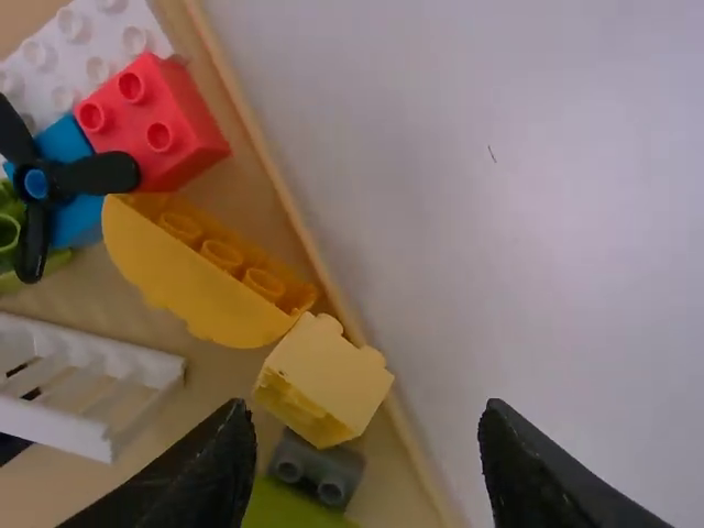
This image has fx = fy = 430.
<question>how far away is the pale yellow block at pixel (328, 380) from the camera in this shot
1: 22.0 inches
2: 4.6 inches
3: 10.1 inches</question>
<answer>2</answer>
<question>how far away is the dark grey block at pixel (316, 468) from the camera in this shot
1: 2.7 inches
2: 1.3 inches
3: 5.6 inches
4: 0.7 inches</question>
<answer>3</answer>
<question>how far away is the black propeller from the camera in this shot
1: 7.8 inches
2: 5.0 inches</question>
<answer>2</answer>
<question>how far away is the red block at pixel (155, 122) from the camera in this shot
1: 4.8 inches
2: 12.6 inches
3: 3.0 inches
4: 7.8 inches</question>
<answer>1</answer>
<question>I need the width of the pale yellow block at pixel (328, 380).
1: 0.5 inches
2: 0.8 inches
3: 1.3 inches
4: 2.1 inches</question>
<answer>3</answer>
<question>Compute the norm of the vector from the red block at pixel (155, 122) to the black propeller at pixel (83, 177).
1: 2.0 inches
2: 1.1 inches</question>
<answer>2</answer>
